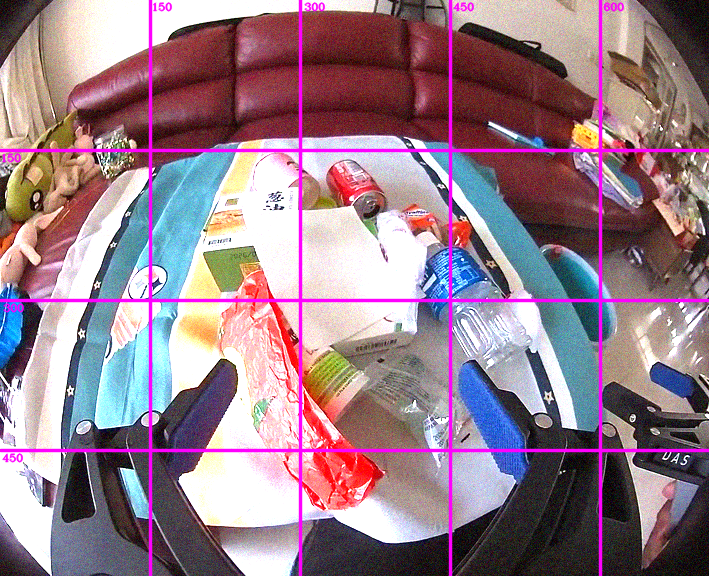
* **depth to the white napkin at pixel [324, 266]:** 24.0 centimeters
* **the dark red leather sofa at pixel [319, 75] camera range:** 80.8 centimeters
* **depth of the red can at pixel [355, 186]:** 32.0 centimeters
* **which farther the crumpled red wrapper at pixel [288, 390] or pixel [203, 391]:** the crumpled red wrapper at pixel [288, 390]
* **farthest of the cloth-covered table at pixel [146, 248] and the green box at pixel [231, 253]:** the cloth-covered table
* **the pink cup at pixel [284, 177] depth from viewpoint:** 30.8 centimeters
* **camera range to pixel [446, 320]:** 23.0 centimeters
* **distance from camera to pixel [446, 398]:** 18.8 centimeters
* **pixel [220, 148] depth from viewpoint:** 51.8 centimeters
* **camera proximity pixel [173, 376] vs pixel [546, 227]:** pixel [173, 376]
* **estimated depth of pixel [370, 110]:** 89.7 centimeters
